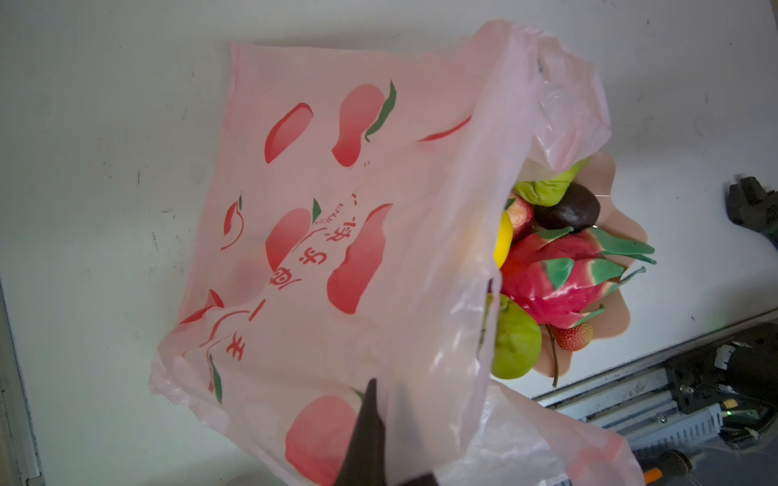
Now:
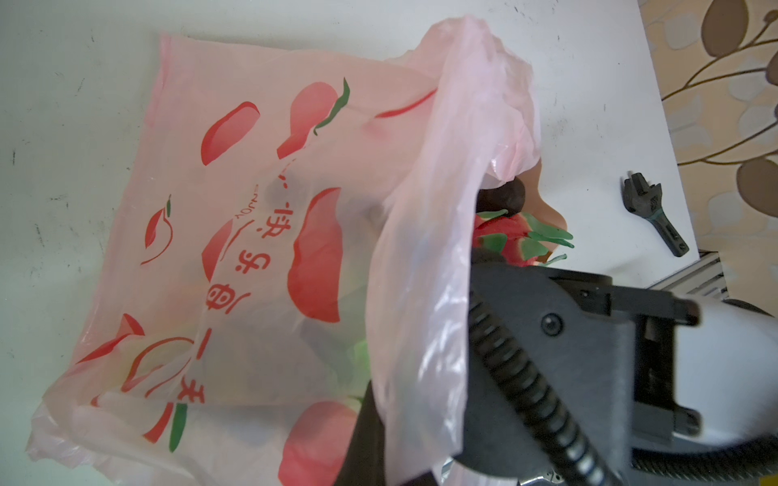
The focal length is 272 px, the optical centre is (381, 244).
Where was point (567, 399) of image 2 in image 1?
moved
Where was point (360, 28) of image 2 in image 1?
[418, 36]
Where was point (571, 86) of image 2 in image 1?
[662, 77]
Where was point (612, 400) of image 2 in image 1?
moved
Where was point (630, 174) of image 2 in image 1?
[738, 178]
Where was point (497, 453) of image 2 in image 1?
moved
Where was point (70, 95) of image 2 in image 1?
[170, 122]
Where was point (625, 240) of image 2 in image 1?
[726, 258]
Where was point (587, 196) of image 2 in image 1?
[676, 206]
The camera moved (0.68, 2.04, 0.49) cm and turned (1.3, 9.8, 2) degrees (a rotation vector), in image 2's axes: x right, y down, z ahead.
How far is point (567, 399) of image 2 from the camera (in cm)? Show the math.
Same point in image 1: it moved, so can't triangulate
Depth by eye ≈ 7.3 cm
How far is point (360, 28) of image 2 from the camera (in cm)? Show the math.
Same point in image 1: (418, 36)
Lens distortion: small, but non-square pixels can throw off triangulation
Depth by eye ≈ 36.3 cm
